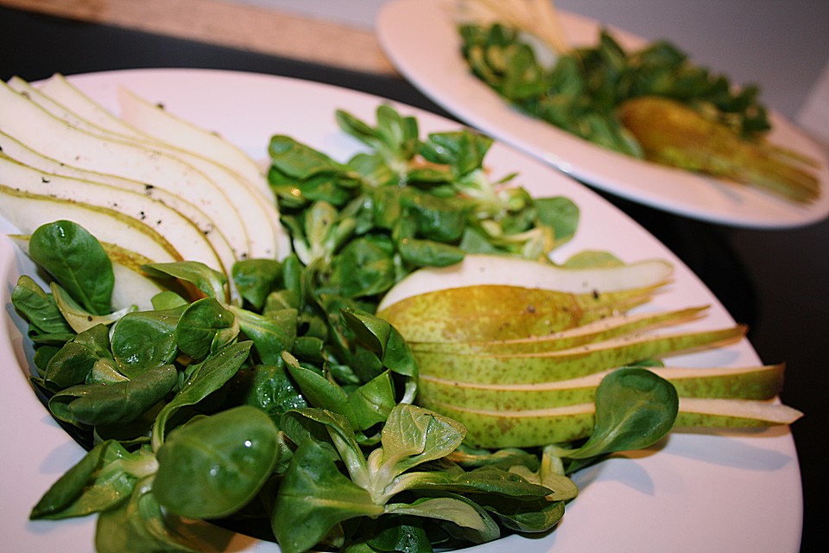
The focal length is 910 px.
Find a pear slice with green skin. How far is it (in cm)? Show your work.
Position in the image: (584, 421)
Edges: (420, 405), (801, 413)
Span in pixels = √((801 - 420)² + (413 - 405)²) = 381 px
True span ≈ 9.5 cm
Distance = focal length × true span / span in pixels = 910 × 9.5 / 381 = 22.7 cm
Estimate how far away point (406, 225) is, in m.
0.254
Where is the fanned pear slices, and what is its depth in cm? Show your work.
Position in the image: (561, 349)
Edges: (378, 311), (779, 380)
Span in pixels = √((779 - 378)² + (380 - 311)²) = 407 px
True span ≈ 10.6 cm
Distance = focal length × true span / span in pixels = 910 × 10.6 / 407 = 23.7 cm
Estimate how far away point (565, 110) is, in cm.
38.4
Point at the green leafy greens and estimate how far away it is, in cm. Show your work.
Position in the image: (604, 83)
Edges: (464, 57), (764, 109)
Span in pixels = √((764 - 464)² + (109 - 57)²) = 304 px
True span ≈ 14.2 cm
Distance = focal length × true span / span in pixels = 910 × 14.2 / 304 = 42.5 cm
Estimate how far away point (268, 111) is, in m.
0.304
